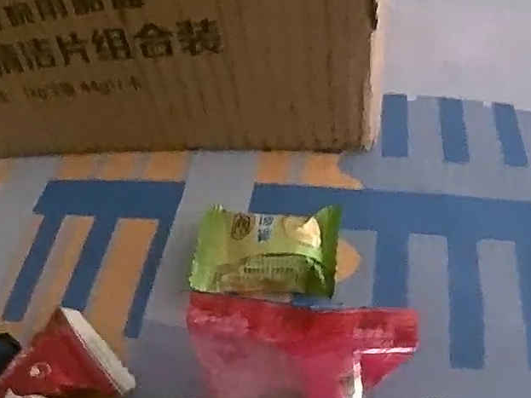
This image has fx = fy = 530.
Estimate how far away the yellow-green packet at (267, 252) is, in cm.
15.5
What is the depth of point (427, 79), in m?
0.208
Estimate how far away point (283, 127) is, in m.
0.174
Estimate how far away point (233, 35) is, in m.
0.141
